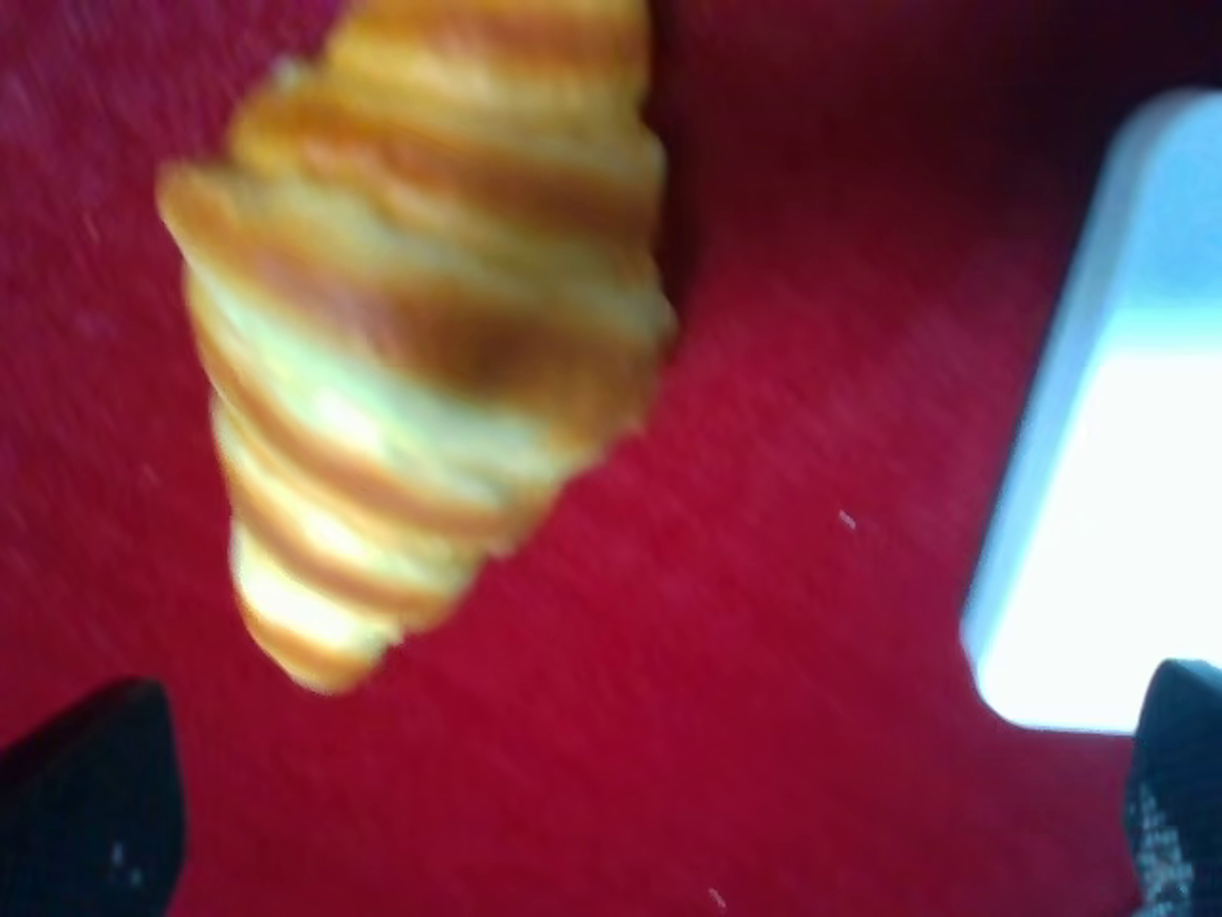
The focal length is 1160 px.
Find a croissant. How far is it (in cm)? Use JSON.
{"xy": [430, 314], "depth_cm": 17.4}
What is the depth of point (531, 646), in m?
0.26
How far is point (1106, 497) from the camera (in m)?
0.22
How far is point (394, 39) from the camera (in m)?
0.17
